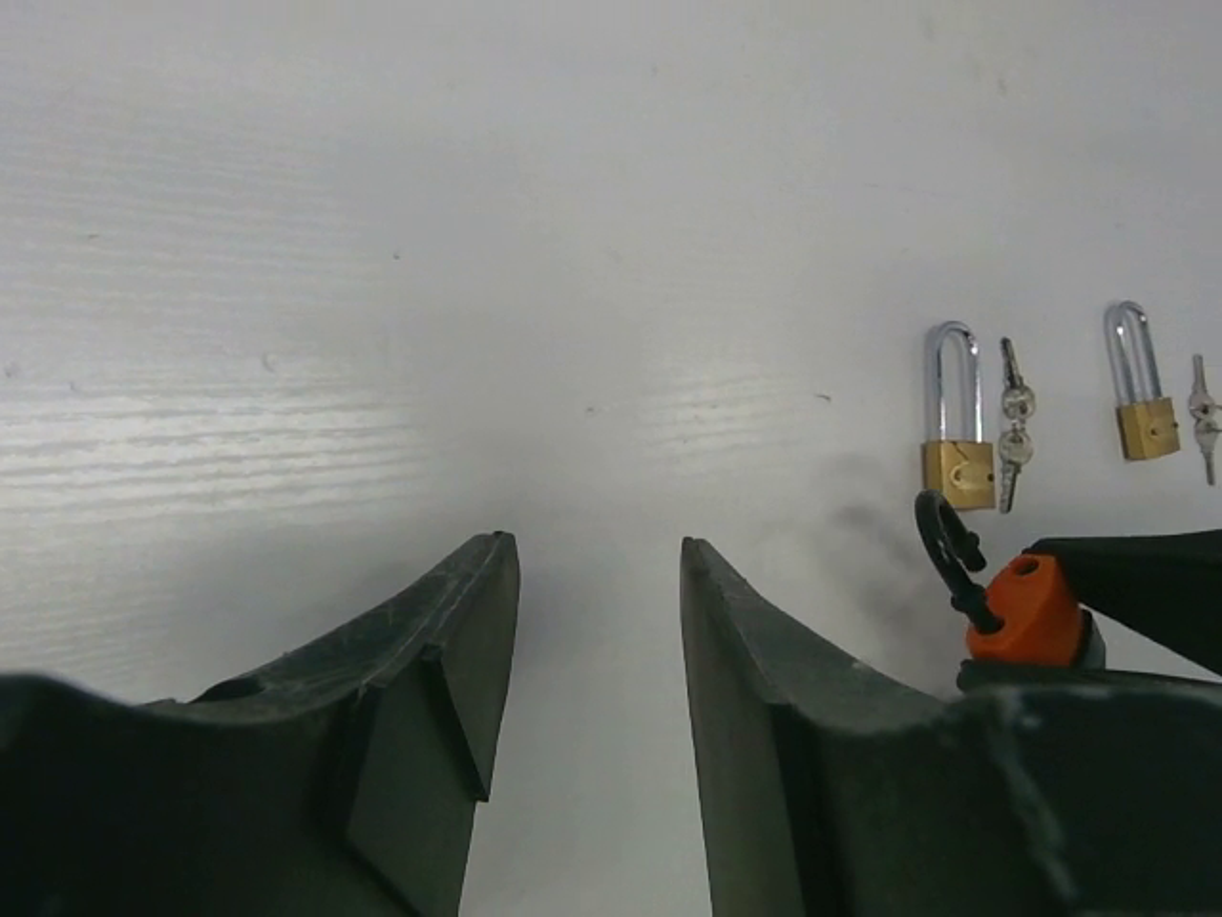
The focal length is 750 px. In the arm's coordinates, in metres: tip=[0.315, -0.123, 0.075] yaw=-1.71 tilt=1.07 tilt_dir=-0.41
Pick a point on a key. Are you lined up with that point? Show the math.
Key: at (1016, 447)
Going straight down, the gripper lands at: (495, 547)
Gap right in the image: about 0.221 m
Gap up in the image: about 0.044 m
Image right, in the arm's axes = (cos(yaw), sin(yaw)) = (cos(-1.71), sin(-1.71)) = (-0.139, -0.990)
Image up, in the arm's axes = (-sin(yaw), cos(yaw)) = (0.990, -0.139)
Move = gap right * image right + gap up * image up = 0.221 * (-0.139, -0.990) + 0.044 * (0.990, -0.139) = (0.013, -0.225) m
Target = tip + move = (0.315, -0.123) + (0.013, -0.225) = (0.328, -0.348) m
Distance to move = sqrt(0.013^2 + (-0.225)^2) = 0.225 m
Lined up (within 0.02 m)? 0.225 >= 0.02, so no
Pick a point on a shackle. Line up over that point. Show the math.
Shackle: at (948, 333)
Going straight down, the gripper lands at: (495, 547)
Gap right in the image: about 0.182 m
Gap up in the image: about 0.087 m
Image right, in the arm's axes = (cos(yaw), sin(yaw)) = (cos(-1.71), sin(-1.71)) = (-0.139, -0.990)
Image up, in the arm's axes = (-sin(yaw), cos(yaw)) = (0.990, -0.139)
Move = gap right * image right + gap up * image up = 0.182 * (-0.139, -0.990) + 0.087 * (0.990, -0.139) = (0.061, -0.192) m
Target = tip + move = (0.315, -0.123) + (0.061, -0.192) = (0.376, -0.315) m
Distance to move = sqrt(0.061^2 + (-0.192)^2) = 0.201 m
Lined up to begin with (within 0.02 m)? 0.201 >= 0.02, so no
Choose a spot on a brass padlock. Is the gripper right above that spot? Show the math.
Brass padlock: at (957, 463)
Going straight down, the gripper lands at: (495, 547)
Gap right in the image: about 0.175 m
Gap up in the image: about 0.034 m
Image right, in the arm's axes = (cos(yaw), sin(yaw)) = (cos(-1.71), sin(-1.71)) = (-0.139, -0.990)
Image up, in the arm's axes = (-sin(yaw), cos(yaw)) = (0.990, -0.139)
Move = gap right * image right + gap up * image up = 0.175 * (-0.139, -0.990) + 0.034 * (0.990, -0.139) = (0.009, -0.178) m
Target = tip + move = (0.315, -0.123) + (0.009, -0.178) = (0.324, -0.301) m
Distance to move = sqrt(0.009^2 + (-0.178)^2) = 0.178 m
Lined up (within 0.02 m)? 0.178 >= 0.02, so no
